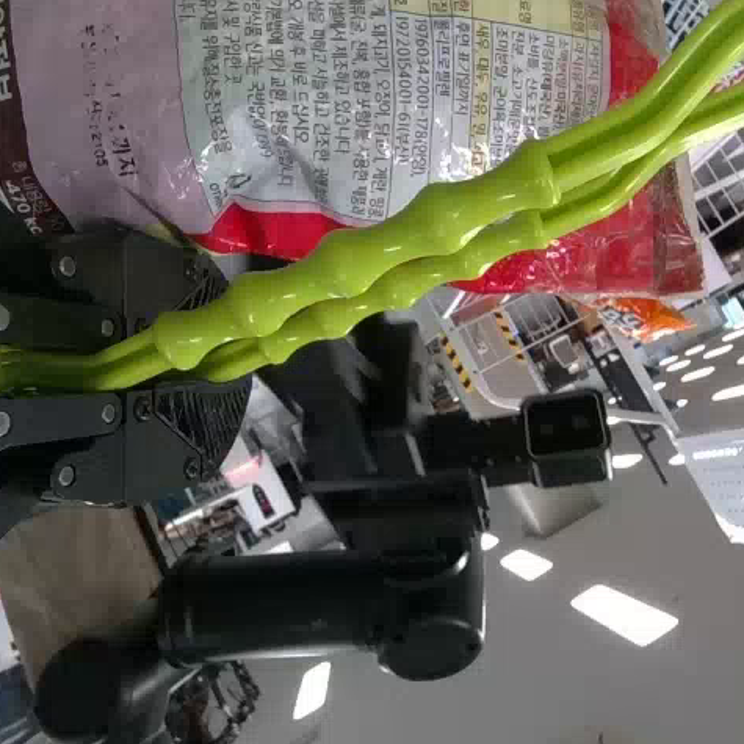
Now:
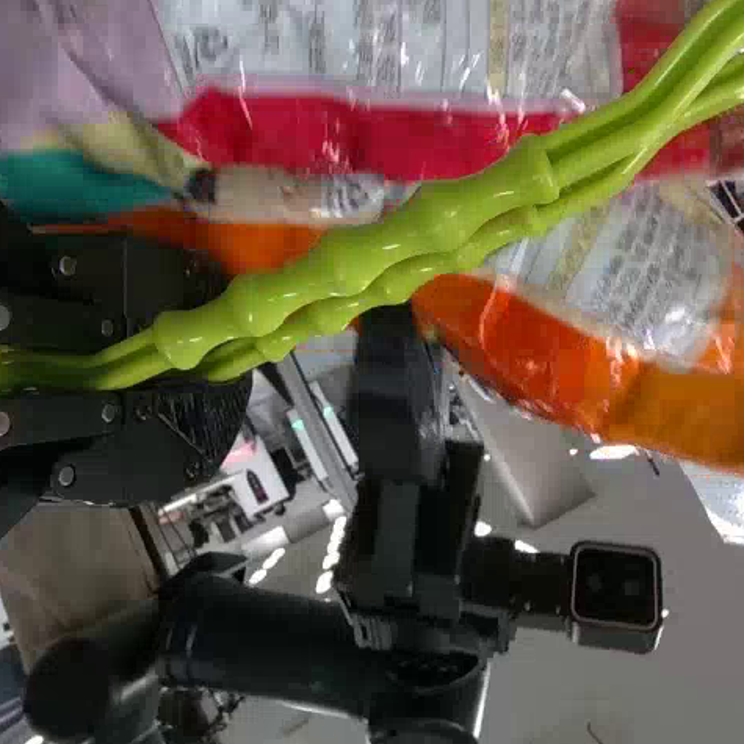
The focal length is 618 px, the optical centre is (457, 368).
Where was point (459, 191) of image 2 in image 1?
moved
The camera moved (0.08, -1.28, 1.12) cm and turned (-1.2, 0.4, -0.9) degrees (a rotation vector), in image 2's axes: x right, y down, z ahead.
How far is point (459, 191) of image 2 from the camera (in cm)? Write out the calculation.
Match in image 1: it moved, so can't triangulate
Depth by eye ≈ 11.9 cm
